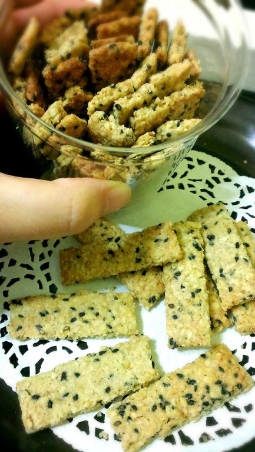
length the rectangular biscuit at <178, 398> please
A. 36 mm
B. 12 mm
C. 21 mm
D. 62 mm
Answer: D
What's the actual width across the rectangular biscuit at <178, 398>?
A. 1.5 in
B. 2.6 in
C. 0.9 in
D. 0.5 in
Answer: C
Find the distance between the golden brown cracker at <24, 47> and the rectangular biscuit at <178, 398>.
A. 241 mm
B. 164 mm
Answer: B
